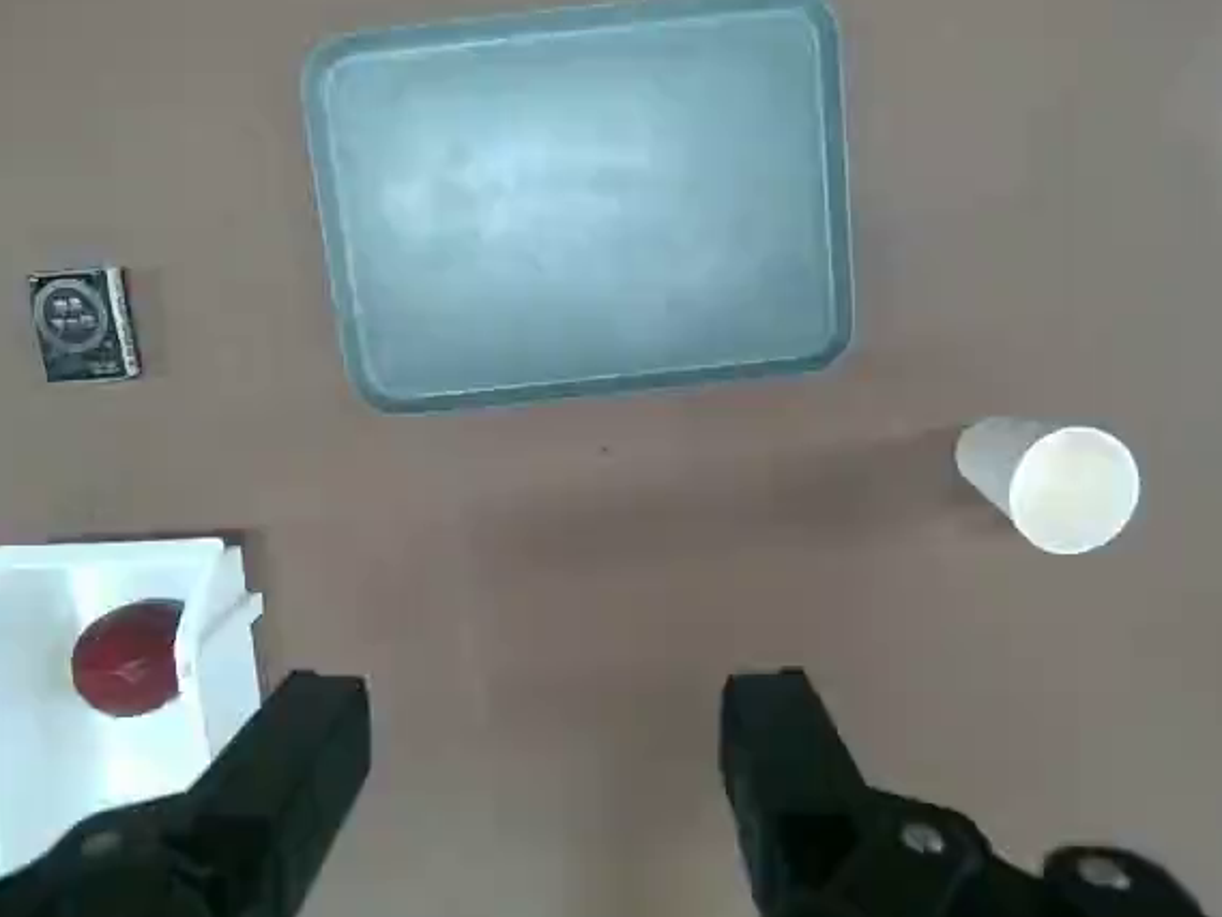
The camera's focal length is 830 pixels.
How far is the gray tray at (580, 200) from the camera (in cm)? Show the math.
Actual size ≈ 35.5 cm
Opposite edges: (322, 229), (845, 172)
Size in the image = √((845 - 322)² + (229 - 172)²) = 526 px
Distance from the camera = focal length × actual size / size in the image = 830 × 35.5 / 526 = 56.0 cm
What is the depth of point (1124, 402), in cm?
59.1
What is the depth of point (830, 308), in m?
0.574
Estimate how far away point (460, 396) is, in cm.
58.3
